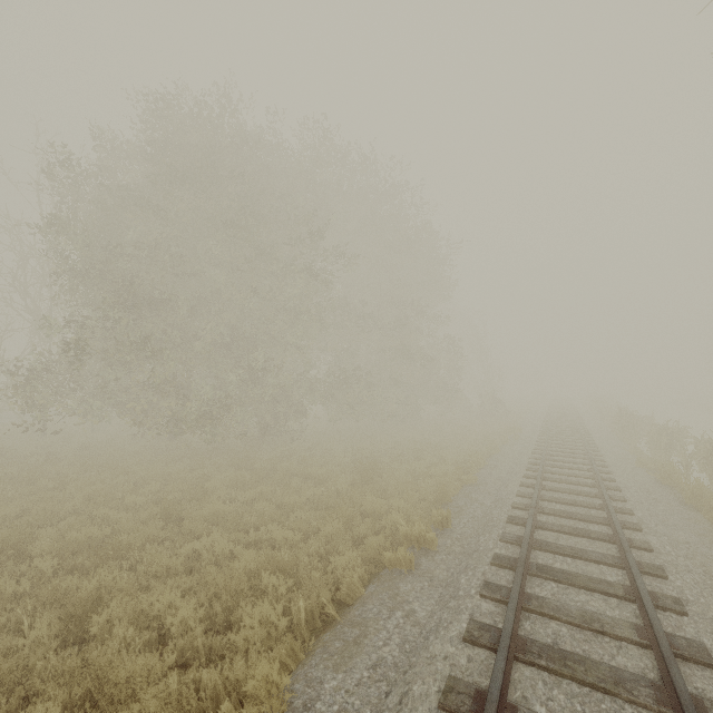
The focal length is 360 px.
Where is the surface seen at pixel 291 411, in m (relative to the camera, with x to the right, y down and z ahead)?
(-3.18, 2.69, 17.39)

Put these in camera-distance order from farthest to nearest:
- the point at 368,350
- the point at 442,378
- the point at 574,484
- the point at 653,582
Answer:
1. the point at 442,378
2. the point at 368,350
3. the point at 574,484
4. the point at 653,582

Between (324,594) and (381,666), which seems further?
(324,594)

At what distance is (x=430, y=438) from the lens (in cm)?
2048

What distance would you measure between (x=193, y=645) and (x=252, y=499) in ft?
17.9

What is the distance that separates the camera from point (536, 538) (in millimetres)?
6988

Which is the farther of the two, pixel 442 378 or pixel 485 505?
pixel 442 378

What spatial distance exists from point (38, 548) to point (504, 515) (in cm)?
953

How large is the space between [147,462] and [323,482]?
6.99 m

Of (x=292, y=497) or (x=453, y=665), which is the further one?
(x=292, y=497)

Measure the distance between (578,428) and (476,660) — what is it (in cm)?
2027

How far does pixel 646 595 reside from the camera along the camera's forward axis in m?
4.83

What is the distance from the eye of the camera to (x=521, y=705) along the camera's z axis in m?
3.38

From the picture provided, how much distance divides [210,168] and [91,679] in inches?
582

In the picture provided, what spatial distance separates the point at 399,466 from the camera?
13.7 metres

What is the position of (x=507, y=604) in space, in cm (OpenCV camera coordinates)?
(209, 343, 493)

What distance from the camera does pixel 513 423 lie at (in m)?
23.6

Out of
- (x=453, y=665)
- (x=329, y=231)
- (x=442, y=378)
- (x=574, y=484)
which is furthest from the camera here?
(x=442, y=378)

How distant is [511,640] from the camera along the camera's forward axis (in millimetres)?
4184

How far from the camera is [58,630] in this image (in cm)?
485

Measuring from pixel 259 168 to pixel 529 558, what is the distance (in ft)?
66.1

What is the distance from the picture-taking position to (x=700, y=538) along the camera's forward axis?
7.43 metres
